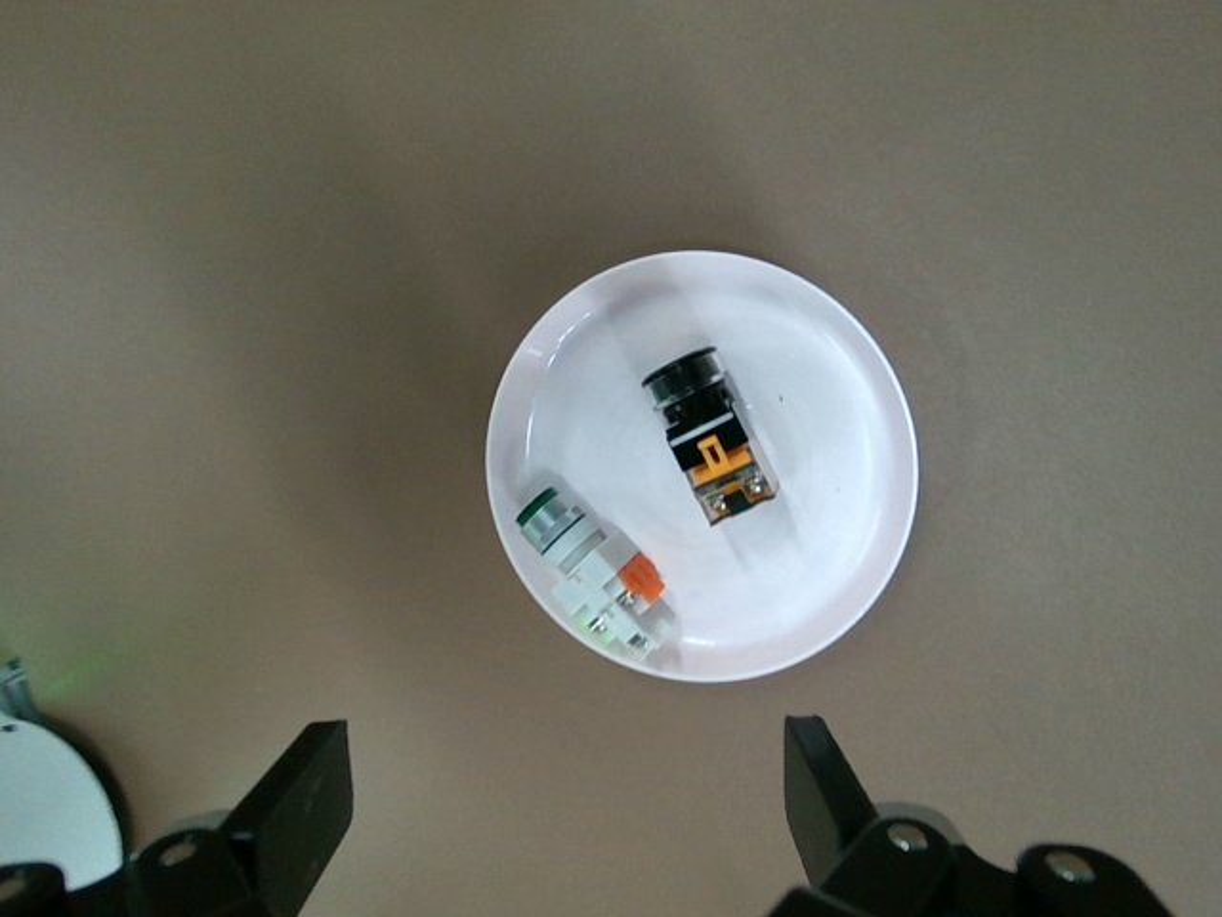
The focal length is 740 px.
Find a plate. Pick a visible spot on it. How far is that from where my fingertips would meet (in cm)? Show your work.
Where the fingertips would meet: pixel (566, 730), depth ~ 16.4 cm
Plate: pixel (841, 411), depth ~ 30.6 cm
Ahead = object depth - fingertip depth = 30.6 - 16.4 = 14.2 cm
Right of the fingertips ~ 10.4 cm
Down from the fingertips ~ -8.0 cm
Distance = sqrt(ahead**2 + right**2 + down**2) = sqrt(14.2**2 + 10.4**2 + (-8.0)**2) = 19.3 cm
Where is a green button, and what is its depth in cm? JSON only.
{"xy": [594, 574], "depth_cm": 31.4}
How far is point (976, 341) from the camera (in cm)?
29.3
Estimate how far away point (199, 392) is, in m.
0.40
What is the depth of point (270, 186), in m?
0.37
